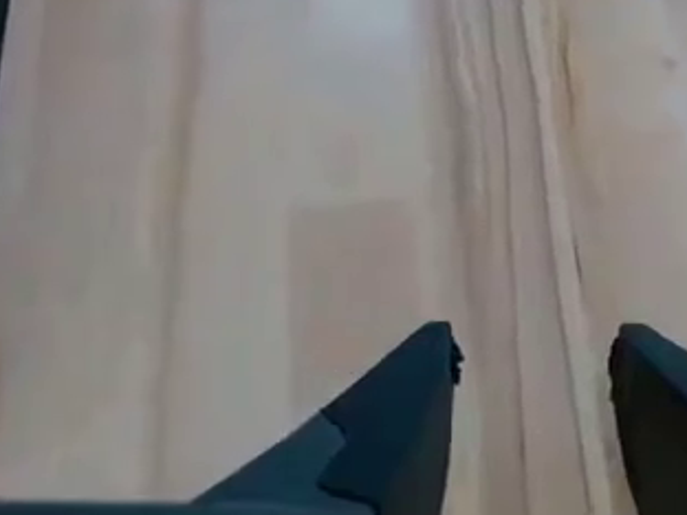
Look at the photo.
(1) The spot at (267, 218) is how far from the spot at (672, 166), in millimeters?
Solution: around 138 mm
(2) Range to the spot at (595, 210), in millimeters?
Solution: around 226 mm
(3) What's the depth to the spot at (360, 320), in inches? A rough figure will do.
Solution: around 9 in
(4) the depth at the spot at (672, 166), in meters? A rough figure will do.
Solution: around 0.22 m
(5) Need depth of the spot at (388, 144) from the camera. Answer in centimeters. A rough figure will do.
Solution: around 25 cm
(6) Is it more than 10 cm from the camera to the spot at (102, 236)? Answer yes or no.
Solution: yes
